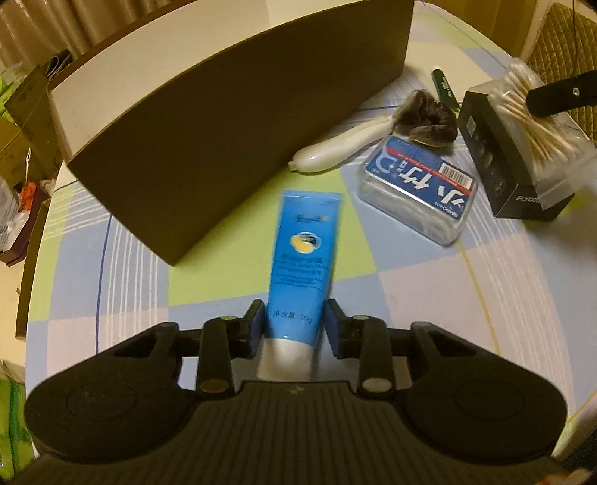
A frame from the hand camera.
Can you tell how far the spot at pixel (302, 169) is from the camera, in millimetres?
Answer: Approximately 219 mm.
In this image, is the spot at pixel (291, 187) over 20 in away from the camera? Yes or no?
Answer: No.
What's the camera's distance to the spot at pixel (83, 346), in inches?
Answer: Approximately 6.5 in.
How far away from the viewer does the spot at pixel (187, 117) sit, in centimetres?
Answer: Approximately 12.8 cm.
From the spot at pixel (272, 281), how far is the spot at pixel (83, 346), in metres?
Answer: Approximately 0.174 m.
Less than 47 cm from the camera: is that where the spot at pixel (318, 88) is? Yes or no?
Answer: Yes.
